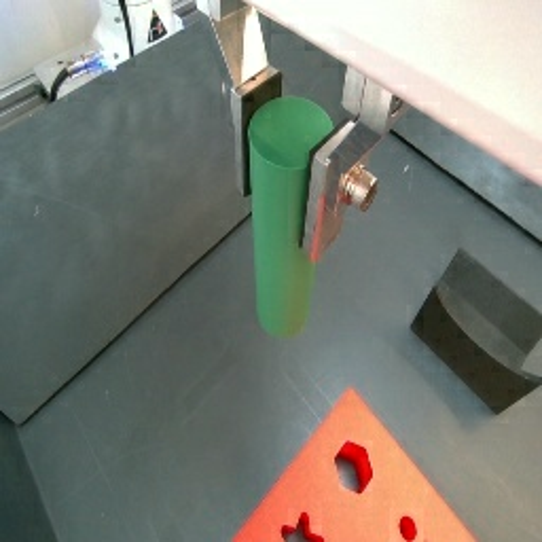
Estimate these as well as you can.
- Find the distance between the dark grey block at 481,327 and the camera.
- 42.3 cm.
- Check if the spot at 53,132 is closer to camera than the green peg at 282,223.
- No.
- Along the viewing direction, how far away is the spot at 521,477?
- 35.1 cm.
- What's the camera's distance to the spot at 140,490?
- 34.2 cm.
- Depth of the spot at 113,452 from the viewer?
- 35.8 cm.
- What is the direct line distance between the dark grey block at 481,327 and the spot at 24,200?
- 55.3 cm.
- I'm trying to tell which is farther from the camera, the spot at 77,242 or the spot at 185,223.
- The spot at 185,223.
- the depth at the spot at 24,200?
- 35.2 cm.
